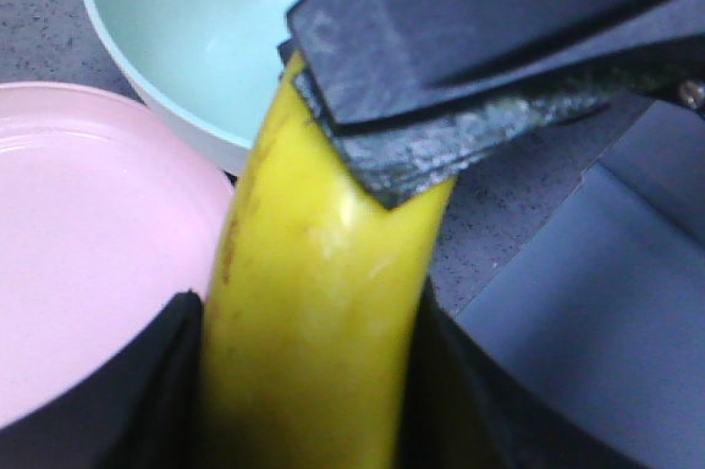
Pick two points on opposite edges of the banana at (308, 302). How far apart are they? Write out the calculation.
True span ≈ 3.7 cm
Edge pixels: (211, 284), (414, 322)
Span in the image = √((414 − 211)² + (322 − 284)²) = 207 px
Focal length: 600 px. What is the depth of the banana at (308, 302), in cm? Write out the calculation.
Distance = focal length × true span ÷ span in the image = 600 × 3.7 ÷ 207 = 10.7 cm
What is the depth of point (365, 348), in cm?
10.2
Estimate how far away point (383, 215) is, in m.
0.100
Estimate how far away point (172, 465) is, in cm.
10.0
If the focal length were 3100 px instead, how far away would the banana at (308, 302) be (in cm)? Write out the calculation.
Distance = focal length × true span ÷ span in the image = 3100 × 3.7 ÷ 207 = 55.4 cm
